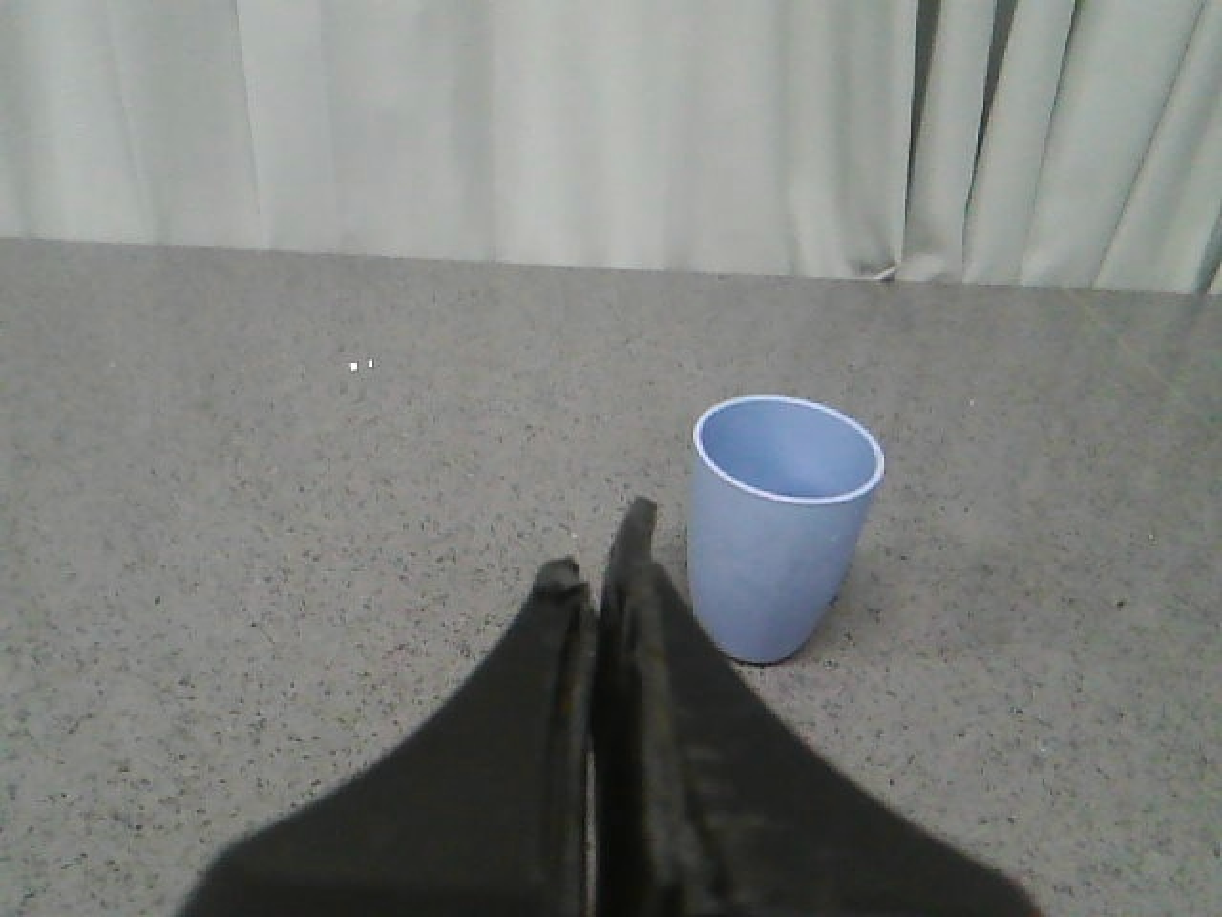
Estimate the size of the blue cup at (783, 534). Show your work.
Actual size: about 11.8 cm
Opposite edges: (776, 659), (791, 398)
Apparent size = sqrt((791 - 776)^2 + (659 - 398)^2) = 261 px
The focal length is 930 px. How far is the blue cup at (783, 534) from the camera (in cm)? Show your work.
Distance from the camera = focal length * actual size / apparent size = 930 * 11.8 / 261 = 42.0 cm
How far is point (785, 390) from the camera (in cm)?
64.0
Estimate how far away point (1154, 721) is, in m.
0.418
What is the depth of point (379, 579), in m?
0.459
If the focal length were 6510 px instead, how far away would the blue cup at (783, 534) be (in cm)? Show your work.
Distance from the camera = focal length * actual size / apparent size = 6510 * 11.8 / 261 = 294.3 cm
